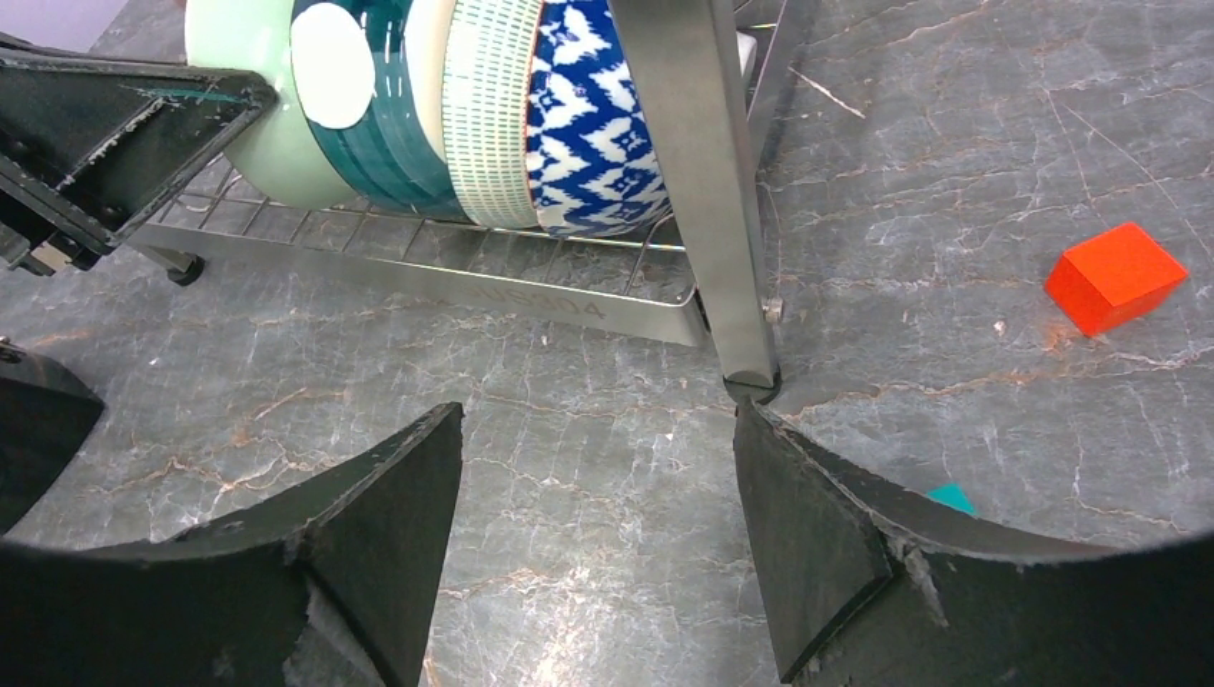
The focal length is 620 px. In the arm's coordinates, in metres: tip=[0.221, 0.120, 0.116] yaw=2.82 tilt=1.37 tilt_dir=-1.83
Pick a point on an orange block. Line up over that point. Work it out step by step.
Orange block: at (1114, 278)
Going straight down, the gripper lands at: (688, 509)
Gap right in the image ≈ 0.154 m
Gap up in the image ≈ 0.061 m
Image right, in the arm's axes = (cos(yaw), sin(yaw)) = (cos(2.82), sin(2.82)) = (-0.949, 0.316)
Image up, in the arm's axes = (-sin(yaw), cos(yaw)) = (-0.316, -0.949)
Move = gap right × image right + gap up × image up = 0.154 × (-0.949, 0.316) + 0.061 × (-0.316, -0.949) = (-0.165, -0.009) m
Target = tip + move = (0.221, 0.120) + (-0.165, -0.009) = (0.056, 0.111) m
Distance to move = √((-0.165)² + (-0.009)²) = 0.165 m
Lined up already (within 0.02 m)? 0.165 ≥ 0.02, so no
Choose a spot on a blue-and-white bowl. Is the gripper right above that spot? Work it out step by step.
Blue-and-white bowl: at (591, 158)
Going straight down, the gripper lands at: (688, 509)
Gap right in the image ≈ -0.003 m
Gap up in the image ≈ 0.084 m
Image right, in the arm's axes = (cos(yaw), sin(yaw)) = (cos(2.82), sin(2.82)) = (-0.949, 0.316)
Image up, in the arm's axes = (-sin(yaw), cos(yaw)) = (-0.316, -0.949)
Move = gap right × image right + gap up × image up = -0.003 × (-0.949, 0.316) + 0.084 × (-0.316, -0.949) = (-0.024, -0.081) m
Target = tip + move = (0.221, 0.120) + (-0.024, -0.081) = (0.197, 0.039) m
Distance to move = √((-0.024)² + (-0.081)²) = 0.084 m
Lined up (within 0.02 m)? 0.084 ≥ 0.02, so no
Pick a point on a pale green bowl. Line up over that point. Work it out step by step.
Pale green bowl: at (238, 29)
Going straight down, the gripper lands at: (688, 509)
Gap right in the image ≈ -0.130 m
Gap up in the image ≈ 0.155 m
Image right, in the arm's axes = (cos(yaw), sin(yaw)) = (cos(2.82), sin(2.82)) = (-0.949, 0.316)
Image up, in the arm's axes = (-sin(yaw), cos(yaw)) = (-0.316, -0.949)
Move = gap right × image right + gap up × image up = -0.130 × (-0.949, 0.316) + 0.155 × (-0.316, -0.949) = (0.074, -0.188) m
Target = tip + move = (0.221, 0.120) + (0.074, -0.188) = (0.295, -0.068) m
Distance to move = √(0.074² + (-0.188)²) = 0.202 m
Lined up already (within 0.02 m)? 0.202 ≥ 0.02, so no
